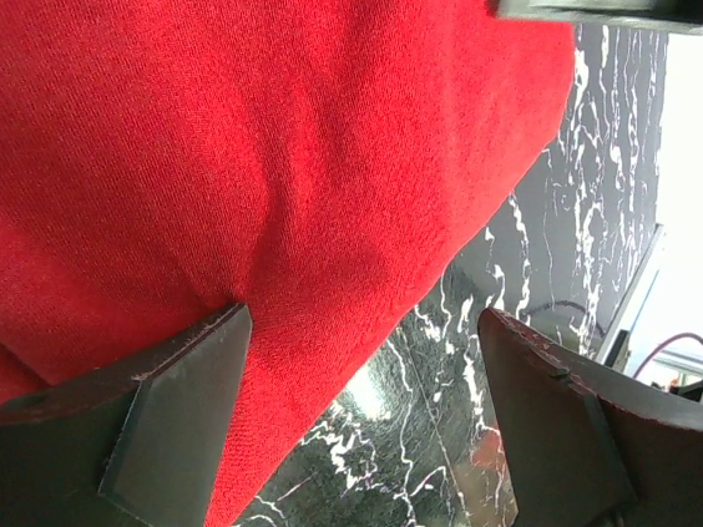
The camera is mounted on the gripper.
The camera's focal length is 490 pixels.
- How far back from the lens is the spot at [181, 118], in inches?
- Around 4.8in
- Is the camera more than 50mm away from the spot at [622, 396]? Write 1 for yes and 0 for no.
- 1
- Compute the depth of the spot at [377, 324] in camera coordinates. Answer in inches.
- Around 6.9in
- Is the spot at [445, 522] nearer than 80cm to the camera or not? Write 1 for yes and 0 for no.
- 1
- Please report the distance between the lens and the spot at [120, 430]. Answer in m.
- Around 0.077m
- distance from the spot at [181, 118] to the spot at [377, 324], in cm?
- Around 9.4cm
